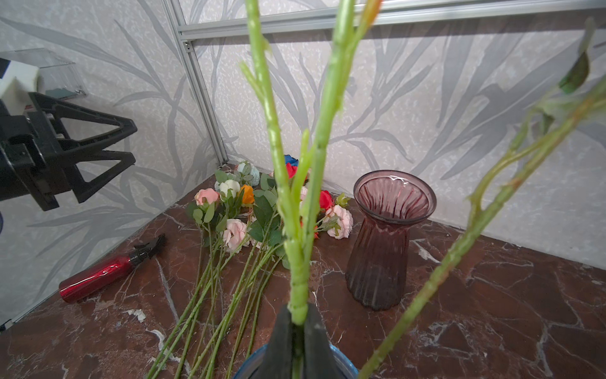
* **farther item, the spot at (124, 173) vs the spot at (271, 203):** the spot at (124, 173)
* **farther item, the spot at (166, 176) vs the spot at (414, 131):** the spot at (166, 176)
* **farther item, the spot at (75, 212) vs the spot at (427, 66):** the spot at (75, 212)
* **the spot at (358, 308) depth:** 15.0in
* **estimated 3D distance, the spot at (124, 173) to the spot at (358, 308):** 26.9in
